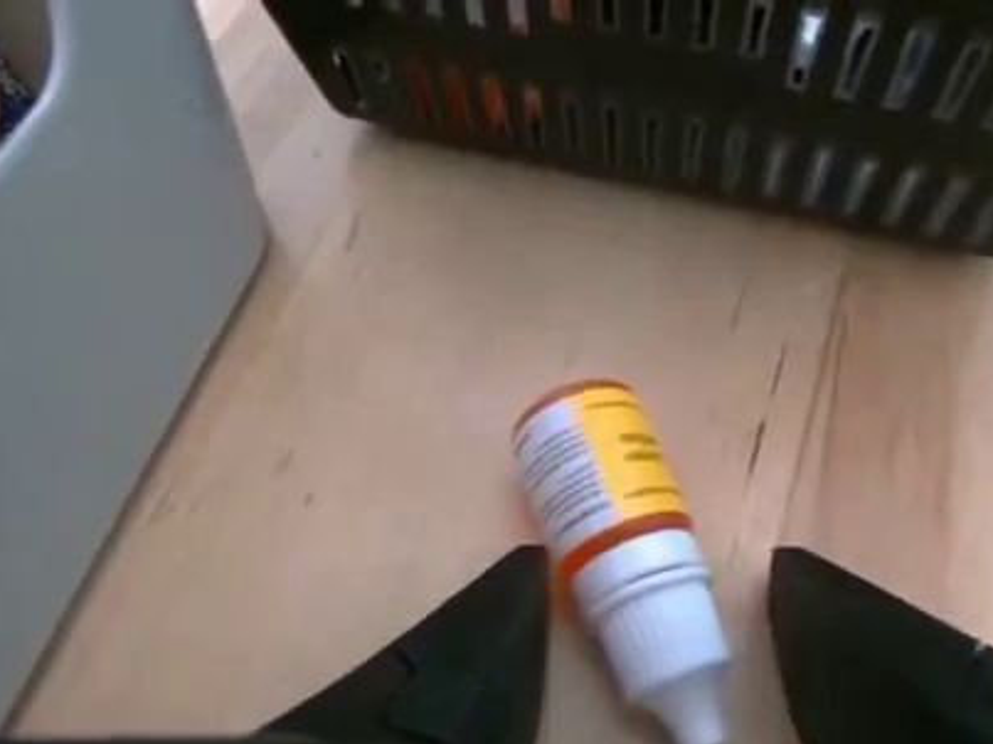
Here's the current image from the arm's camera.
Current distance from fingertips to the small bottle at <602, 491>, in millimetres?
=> The Euclidean distance from the gripper fingertips to the small bottle at <602, 491> is 18 mm.
